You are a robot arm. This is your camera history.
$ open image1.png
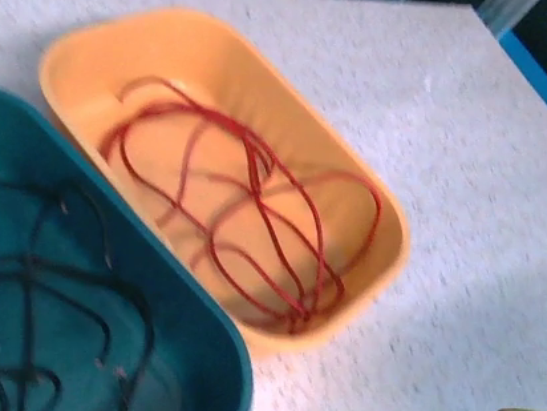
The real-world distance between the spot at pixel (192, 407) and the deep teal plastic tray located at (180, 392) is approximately 0.5 inches.
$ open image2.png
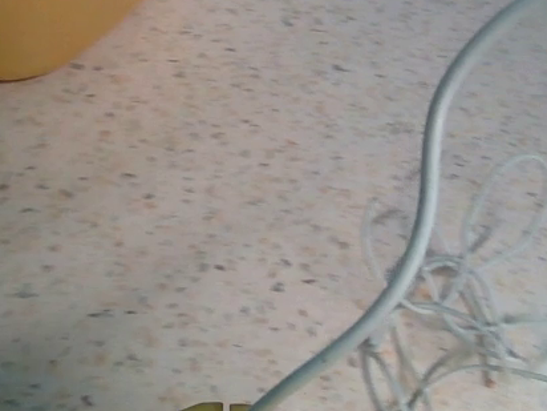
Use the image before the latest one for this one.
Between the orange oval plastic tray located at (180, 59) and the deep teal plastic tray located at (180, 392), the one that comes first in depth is the deep teal plastic tray.
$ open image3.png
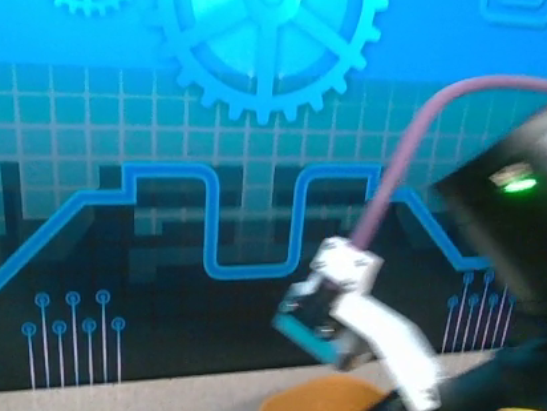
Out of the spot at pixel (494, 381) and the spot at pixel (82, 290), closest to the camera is the spot at pixel (494, 381).
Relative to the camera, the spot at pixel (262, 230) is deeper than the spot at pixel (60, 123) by 4.5 inches.
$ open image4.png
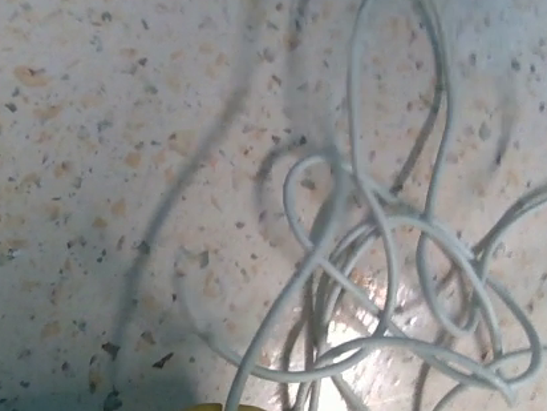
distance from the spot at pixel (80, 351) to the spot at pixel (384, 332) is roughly 2.5 inches
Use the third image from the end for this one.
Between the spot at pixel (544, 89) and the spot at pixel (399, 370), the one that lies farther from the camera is the spot at pixel (544, 89).
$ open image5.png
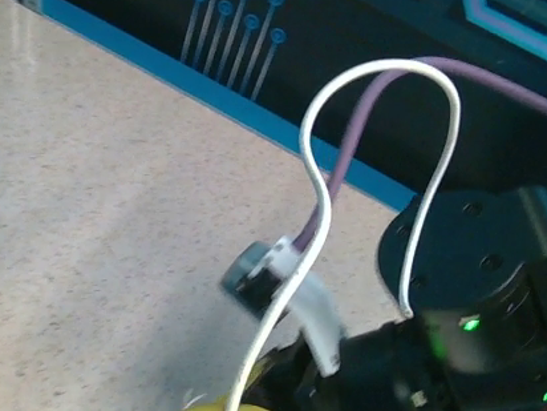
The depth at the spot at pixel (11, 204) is 17.8 inches.
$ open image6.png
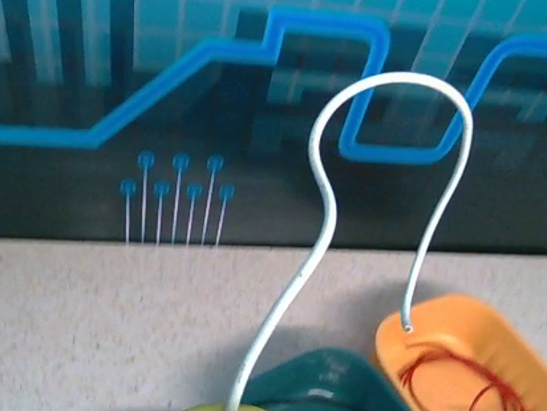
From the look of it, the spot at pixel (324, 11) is 18.3 inches from the camera.
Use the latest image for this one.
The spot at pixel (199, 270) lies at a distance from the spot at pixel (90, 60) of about 10.5 inches.
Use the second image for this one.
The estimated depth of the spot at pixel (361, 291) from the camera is 7.3 inches.
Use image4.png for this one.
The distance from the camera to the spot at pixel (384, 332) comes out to 4.4 inches.
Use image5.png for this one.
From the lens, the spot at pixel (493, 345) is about 8.2 inches away.
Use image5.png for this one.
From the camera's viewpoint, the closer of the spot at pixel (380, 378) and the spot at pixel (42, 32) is the spot at pixel (380, 378).
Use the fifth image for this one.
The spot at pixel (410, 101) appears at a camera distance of 24.8 inches.
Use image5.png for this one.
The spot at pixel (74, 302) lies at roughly 16.2 inches from the camera.
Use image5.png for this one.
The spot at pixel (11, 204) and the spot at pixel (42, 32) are 11.3 inches apart.
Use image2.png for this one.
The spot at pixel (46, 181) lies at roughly 6.6 inches from the camera.
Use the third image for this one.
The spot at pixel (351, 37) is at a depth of 25.5 inches.
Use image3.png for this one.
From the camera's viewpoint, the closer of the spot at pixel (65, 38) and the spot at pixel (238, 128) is the spot at pixel (65, 38).
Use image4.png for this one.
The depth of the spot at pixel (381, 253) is 4.4 inches.
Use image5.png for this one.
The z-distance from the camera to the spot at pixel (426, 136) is 25.4 inches.
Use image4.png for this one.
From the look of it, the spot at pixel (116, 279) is 3.7 inches from the camera.
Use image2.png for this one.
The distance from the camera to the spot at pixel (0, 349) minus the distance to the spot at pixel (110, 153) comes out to -1.7 inches.
